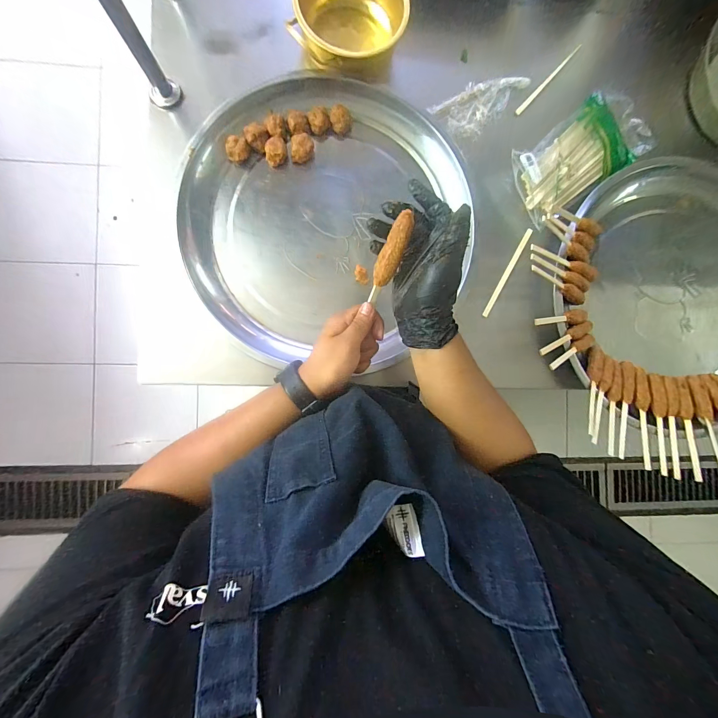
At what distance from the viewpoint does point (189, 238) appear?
0.510 metres

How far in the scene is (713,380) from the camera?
600 millimetres

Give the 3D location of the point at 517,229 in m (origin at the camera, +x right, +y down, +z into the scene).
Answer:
(0.289, -0.235, 0.602)

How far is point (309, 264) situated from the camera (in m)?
0.564

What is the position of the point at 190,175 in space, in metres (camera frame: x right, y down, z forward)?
(-0.261, -0.283, 0.512)

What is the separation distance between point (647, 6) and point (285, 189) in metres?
0.788

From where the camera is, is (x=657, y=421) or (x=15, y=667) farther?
(x=657, y=421)

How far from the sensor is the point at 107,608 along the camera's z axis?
18.1 centimetres

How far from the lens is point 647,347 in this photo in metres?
0.625

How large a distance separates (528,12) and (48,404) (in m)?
2.013

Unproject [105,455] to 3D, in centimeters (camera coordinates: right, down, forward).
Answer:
(-106.5, 40.5, 139.0)

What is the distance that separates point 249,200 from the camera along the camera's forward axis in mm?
551

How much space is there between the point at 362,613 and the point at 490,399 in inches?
9.84

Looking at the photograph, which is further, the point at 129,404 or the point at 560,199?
the point at 129,404

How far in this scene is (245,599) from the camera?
0.589 feet

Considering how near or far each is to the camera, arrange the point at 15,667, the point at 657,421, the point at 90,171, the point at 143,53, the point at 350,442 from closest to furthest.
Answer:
1. the point at 15,667
2. the point at 350,442
3. the point at 143,53
4. the point at 657,421
5. the point at 90,171

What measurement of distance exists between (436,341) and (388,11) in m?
0.614

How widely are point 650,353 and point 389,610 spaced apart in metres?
0.706

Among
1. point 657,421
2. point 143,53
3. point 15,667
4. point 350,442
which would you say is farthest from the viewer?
point 657,421

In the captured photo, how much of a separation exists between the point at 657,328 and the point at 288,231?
0.700 metres

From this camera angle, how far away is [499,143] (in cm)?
60.4

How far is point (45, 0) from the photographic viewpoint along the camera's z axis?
142.3cm

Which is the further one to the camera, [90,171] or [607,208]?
[90,171]
